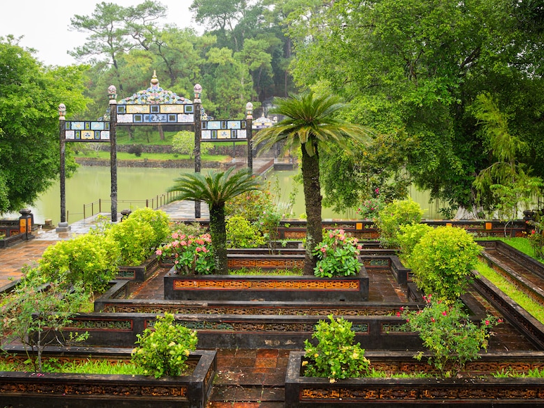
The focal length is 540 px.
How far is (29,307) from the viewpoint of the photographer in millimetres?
6977

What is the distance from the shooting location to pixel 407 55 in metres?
19.4

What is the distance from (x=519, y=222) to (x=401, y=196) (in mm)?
3688

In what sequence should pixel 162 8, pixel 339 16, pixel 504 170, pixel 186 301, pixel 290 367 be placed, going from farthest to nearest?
pixel 162 8
pixel 339 16
pixel 504 170
pixel 186 301
pixel 290 367

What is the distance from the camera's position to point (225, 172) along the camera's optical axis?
11.5m

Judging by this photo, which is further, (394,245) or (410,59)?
(410,59)

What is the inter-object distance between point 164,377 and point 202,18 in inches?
2493

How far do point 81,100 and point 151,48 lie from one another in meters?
31.6

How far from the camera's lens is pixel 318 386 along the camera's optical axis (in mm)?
6436

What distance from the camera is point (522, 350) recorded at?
8362mm

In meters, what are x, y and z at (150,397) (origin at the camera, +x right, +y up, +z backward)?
(-1.48, -2.35, -6.45)

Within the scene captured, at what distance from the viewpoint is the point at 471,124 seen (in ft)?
67.8

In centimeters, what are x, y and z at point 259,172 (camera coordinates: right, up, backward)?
(-95, 233, -3984)

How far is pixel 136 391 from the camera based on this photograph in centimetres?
649

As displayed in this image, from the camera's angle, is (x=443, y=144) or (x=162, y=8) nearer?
(x=443, y=144)

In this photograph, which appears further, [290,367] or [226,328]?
[226,328]

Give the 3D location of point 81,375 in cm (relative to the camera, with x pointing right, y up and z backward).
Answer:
(-235, -212, -654)

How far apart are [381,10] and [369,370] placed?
14.5 m

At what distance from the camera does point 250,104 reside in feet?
60.2

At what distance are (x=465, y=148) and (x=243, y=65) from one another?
1427 inches

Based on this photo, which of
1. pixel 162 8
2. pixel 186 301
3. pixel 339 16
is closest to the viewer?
pixel 186 301

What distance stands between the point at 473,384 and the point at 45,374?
5223 mm

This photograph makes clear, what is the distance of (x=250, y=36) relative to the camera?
62013 millimetres
